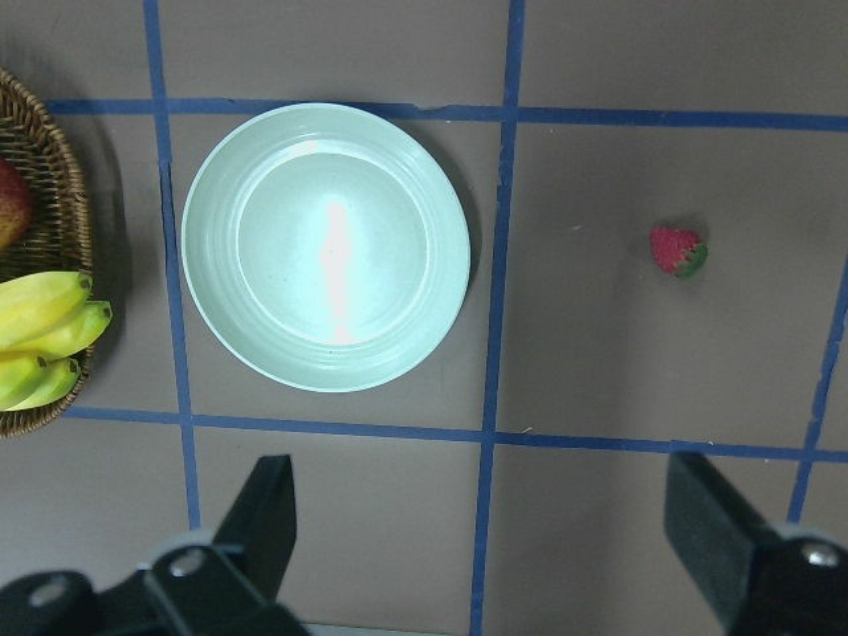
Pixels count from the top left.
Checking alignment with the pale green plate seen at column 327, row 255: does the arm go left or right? left
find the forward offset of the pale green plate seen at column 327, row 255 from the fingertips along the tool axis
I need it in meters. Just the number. 0.286
